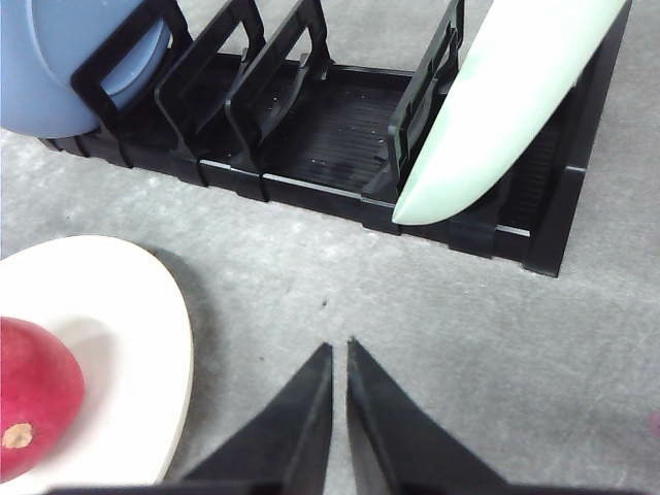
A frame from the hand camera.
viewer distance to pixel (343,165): 29.6 cm.
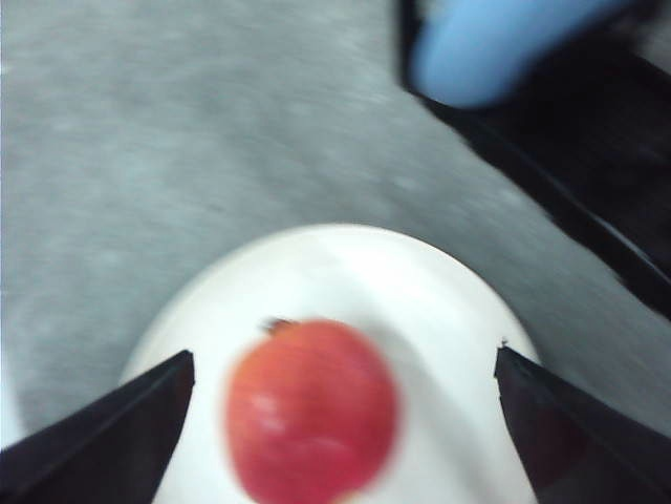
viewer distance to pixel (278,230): 30.0 cm.
